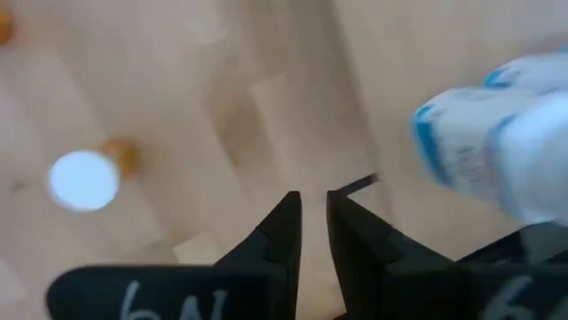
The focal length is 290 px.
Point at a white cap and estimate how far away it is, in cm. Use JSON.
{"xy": [83, 182], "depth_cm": 20.5}
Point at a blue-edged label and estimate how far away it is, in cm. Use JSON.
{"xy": [424, 134], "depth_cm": 15.2}
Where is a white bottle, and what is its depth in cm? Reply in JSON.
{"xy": [492, 132], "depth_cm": 11.0}
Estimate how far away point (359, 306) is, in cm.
7.5
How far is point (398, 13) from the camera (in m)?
0.141
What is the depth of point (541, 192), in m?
0.101
